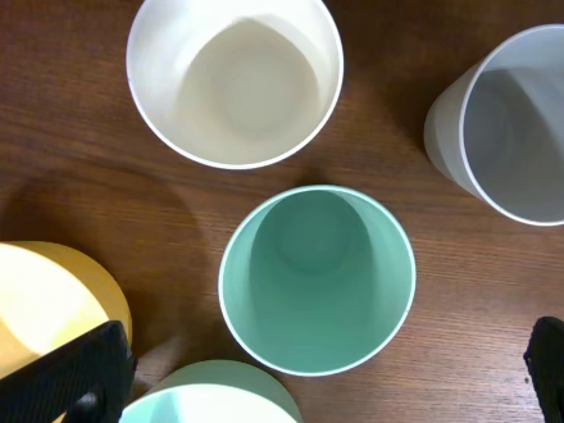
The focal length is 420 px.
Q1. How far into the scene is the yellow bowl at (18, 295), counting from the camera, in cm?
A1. ~23.6 cm

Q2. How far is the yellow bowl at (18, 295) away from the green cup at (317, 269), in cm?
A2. ~17.2 cm

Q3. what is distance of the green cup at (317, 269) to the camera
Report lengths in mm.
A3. ~245 mm

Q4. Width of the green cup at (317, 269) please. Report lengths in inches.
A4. ~3.0 in

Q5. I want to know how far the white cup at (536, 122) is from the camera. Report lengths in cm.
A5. ~22.5 cm

